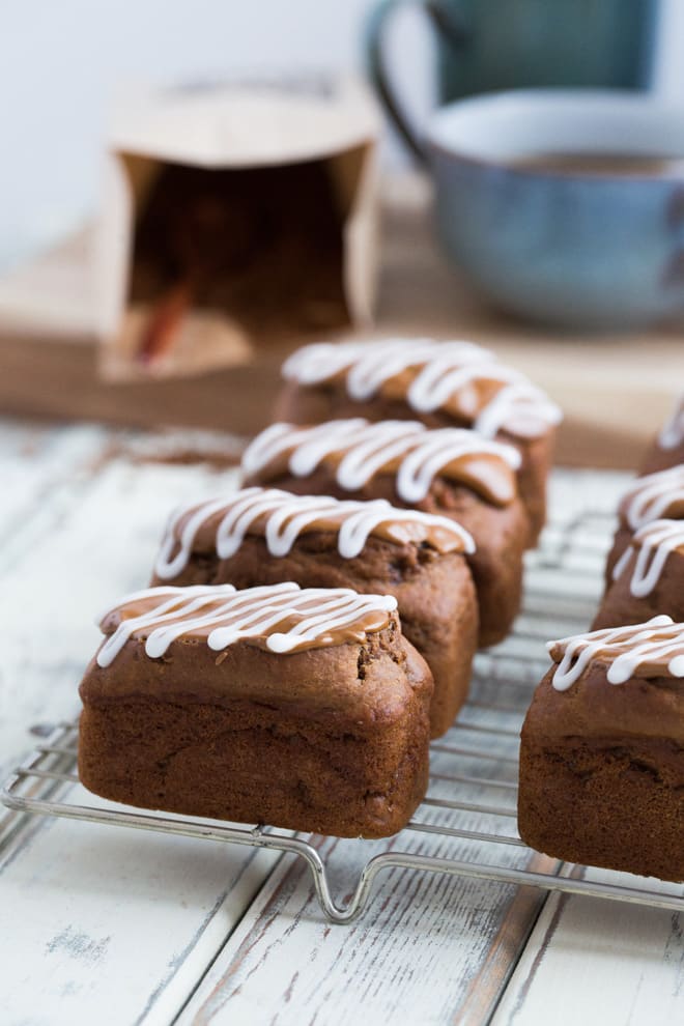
What's the overall length of the mini loaf cake at [259, 707]? Roughly 84 millimetres.
How wide is the mini loaf cake at [259, 707], so I know how far to open the claw? Roughly 58 millimetres.
For this photo, is the mini loaf cake at [259, 707] or the brown paper bag closer to the camera? The mini loaf cake.
Estimate the real-world distance between the brown paper bag at [235, 223] and the mini loaf cake at [259, 707]. Roughly 380 millimetres.
